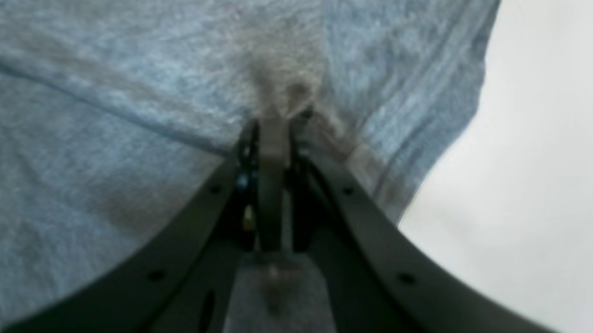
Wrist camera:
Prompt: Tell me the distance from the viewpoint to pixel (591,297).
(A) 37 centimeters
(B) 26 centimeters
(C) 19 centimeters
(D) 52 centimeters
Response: C

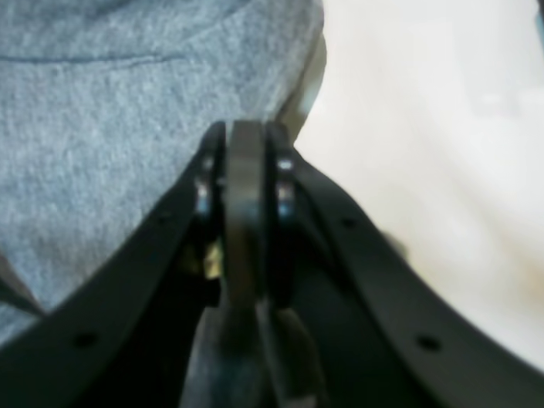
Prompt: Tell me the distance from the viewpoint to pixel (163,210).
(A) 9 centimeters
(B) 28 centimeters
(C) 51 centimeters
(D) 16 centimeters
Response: A

